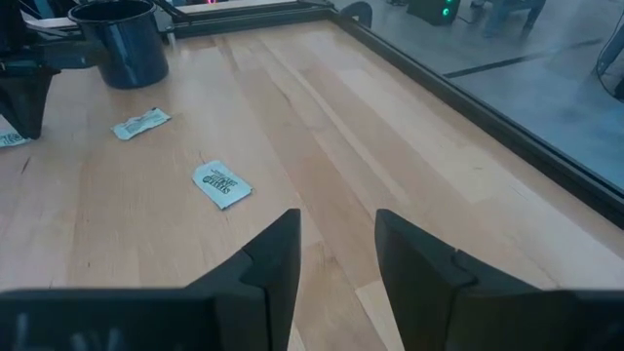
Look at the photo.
1. Distance, please: fingertips to the black cup seen at x=123, y=44. In mm, please.
415mm
